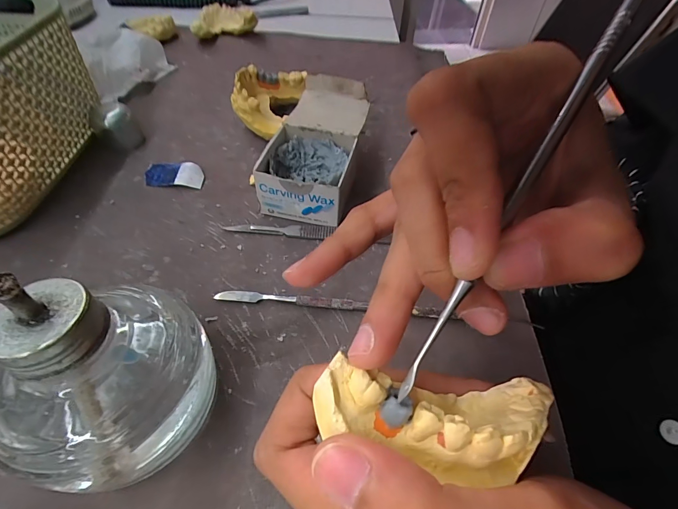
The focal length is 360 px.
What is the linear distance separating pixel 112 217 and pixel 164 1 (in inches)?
16.44

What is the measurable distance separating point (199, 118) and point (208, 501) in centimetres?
28.2

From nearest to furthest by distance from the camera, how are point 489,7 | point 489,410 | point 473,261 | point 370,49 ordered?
point 473,261, point 489,410, point 370,49, point 489,7

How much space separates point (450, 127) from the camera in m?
0.084

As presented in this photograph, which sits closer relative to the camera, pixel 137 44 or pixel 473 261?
pixel 473 261

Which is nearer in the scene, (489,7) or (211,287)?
(211,287)

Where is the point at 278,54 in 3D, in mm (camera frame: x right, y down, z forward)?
(-70, -229, 409)

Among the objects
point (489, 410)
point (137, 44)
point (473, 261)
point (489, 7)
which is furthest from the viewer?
point (489, 7)

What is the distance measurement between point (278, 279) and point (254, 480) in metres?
0.100

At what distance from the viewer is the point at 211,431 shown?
0.156 m

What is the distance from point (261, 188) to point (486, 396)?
0.552ft

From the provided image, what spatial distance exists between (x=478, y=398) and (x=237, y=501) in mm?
103

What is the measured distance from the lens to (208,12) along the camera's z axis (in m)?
0.420

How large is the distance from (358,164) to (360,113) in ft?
0.120

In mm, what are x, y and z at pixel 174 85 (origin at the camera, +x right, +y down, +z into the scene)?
(-158, -163, 343)

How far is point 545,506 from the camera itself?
82 mm

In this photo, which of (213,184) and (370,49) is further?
(370,49)

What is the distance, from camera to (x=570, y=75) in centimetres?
9.7

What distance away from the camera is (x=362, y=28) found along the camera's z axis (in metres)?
0.500

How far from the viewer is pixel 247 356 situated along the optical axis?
0.582 feet

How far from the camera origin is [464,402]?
4.41 inches

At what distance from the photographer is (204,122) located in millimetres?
304

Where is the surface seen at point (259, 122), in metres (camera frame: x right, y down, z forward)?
(-0.062, -0.104, 0.281)
